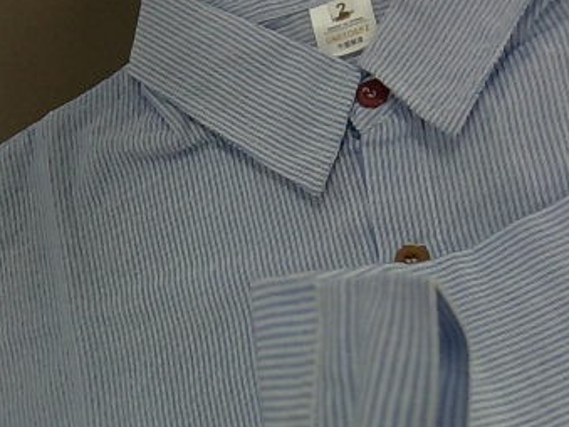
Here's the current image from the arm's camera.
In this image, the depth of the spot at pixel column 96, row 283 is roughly 0.331 metres.
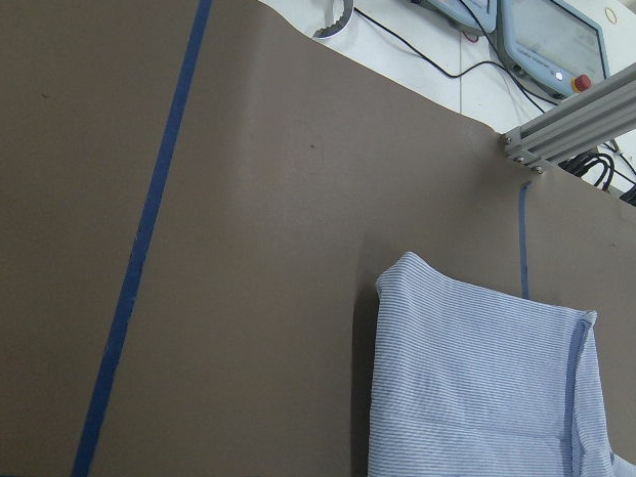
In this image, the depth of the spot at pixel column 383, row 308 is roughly 0.398 metres.
